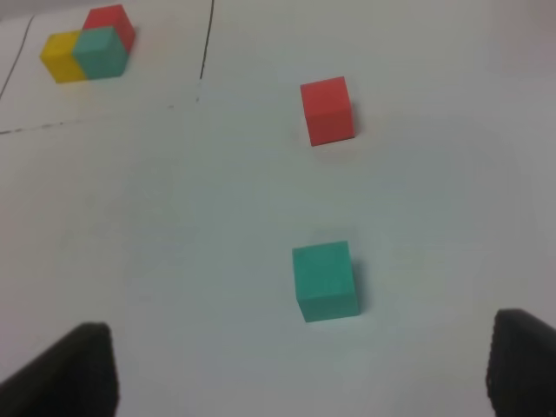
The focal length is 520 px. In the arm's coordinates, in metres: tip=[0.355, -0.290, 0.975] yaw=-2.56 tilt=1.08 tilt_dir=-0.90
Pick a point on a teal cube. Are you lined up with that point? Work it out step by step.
Teal cube: pixel (326, 281)
Going straight down, the gripper lands: below the image
Offset right in the image ≈ -0.003 m
Offset up in the image ≈ 0.131 m
Image right, in the arm's axes = (cos(yaw), sin(yaw)) = (cos(-2.56), sin(-2.56)) = (-0.836, -0.549)
Image up, in the arm's axes = (-sin(yaw), cos(yaw)) = (0.549, -0.836)
Move = offset right · image right + offset up · image up = -0.003 · (-0.836, -0.549) + 0.131 · (0.549, -0.836) = (0.074, -0.108) m
Goal = tip + move = (0.355, -0.290) + (0.074, -0.108) = (0.429, -0.398) m
Length of the move = √(0.074² + (-0.108)²) = 0.131 m
Lined up (within 0.02 m)? 0.131 ≥ 0.02, so no
